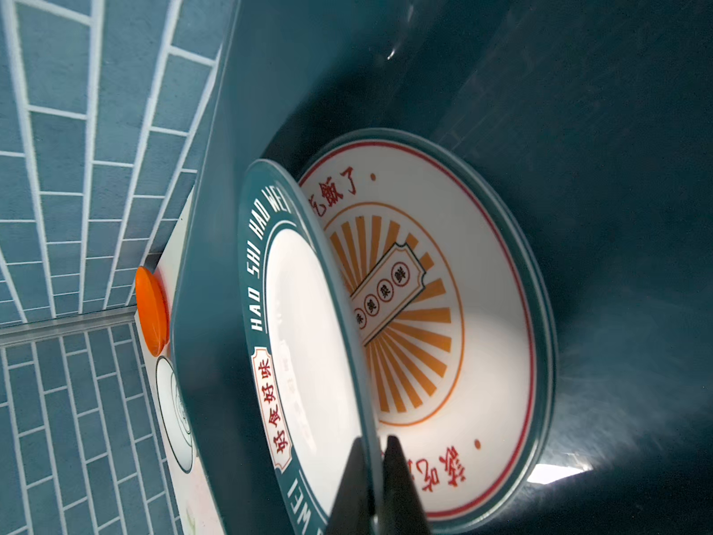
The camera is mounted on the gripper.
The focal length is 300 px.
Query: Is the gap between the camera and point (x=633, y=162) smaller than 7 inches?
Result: yes
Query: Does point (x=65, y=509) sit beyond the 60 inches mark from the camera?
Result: no
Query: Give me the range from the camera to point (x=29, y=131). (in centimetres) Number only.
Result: 28.9
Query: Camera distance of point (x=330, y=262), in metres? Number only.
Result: 0.084
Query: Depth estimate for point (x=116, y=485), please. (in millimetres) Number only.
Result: 670
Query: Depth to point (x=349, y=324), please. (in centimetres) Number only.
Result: 7.7
